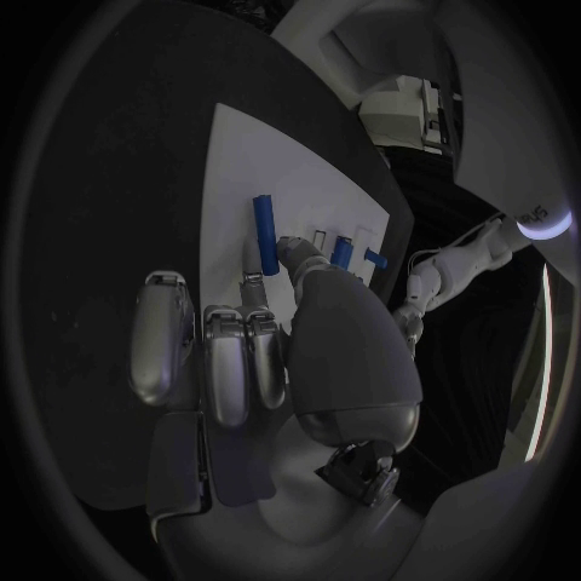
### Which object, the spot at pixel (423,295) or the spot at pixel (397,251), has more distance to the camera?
the spot at pixel (397,251)

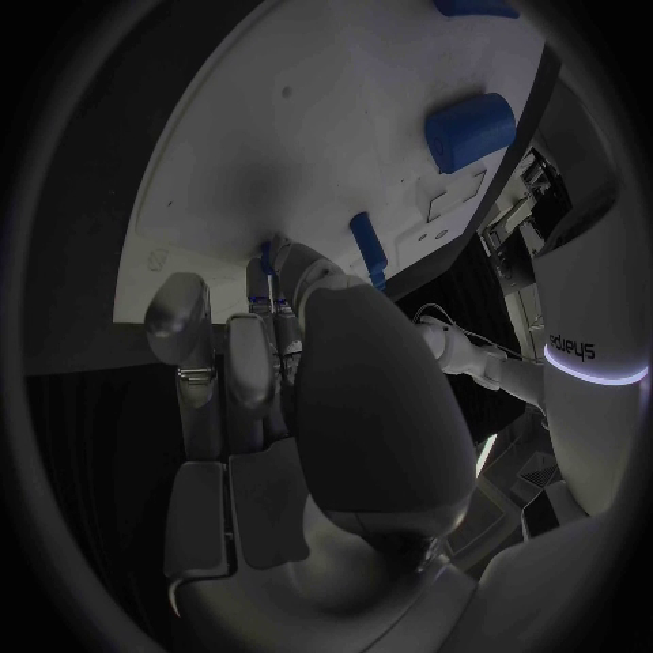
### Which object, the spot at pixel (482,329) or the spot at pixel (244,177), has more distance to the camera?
the spot at pixel (482,329)

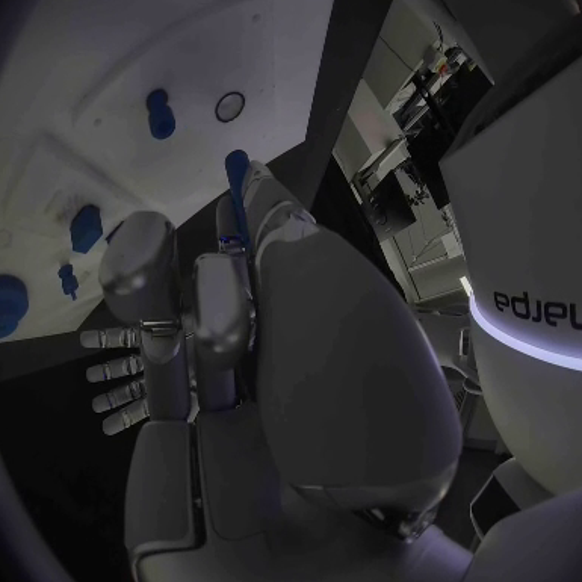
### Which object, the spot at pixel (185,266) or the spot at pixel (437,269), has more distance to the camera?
the spot at pixel (437,269)

